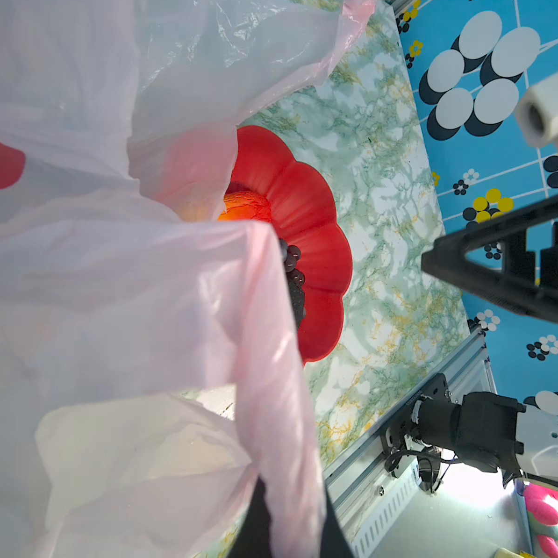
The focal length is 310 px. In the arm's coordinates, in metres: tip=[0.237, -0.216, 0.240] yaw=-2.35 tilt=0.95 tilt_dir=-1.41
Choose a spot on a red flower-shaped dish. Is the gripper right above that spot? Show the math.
Red flower-shaped dish: at (269, 173)
Going straight down, the gripper lands at: (110, 380)
Gap right in the image ≈ 0.133 m
Gap up in the image ≈ 0.207 m
Image right, in the arm's axes = (cos(yaw), sin(yaw)) = (cos(-2.35), sin(-2.35)) = (-0.703, -0.711)
Image up, in the arm's axes = (-sin(yaw), cos(yaw)) = (0.711, -0.703)
Move = gap right × image right + gap up × image up = 0.133 × (-0.703, -0.711) + 0.207 × (0.711, -0.703) = (0.054, -0.240) m
Target = tip + move = (0.237, -0.216) + (0.054, -0.240) = (0.291, -0.456) m
Length of the move = √(0.054² + (-0.240)²) = 0.246 m
Lined up (within 0.02 m)? 0.246 ≥ 0.02, so no
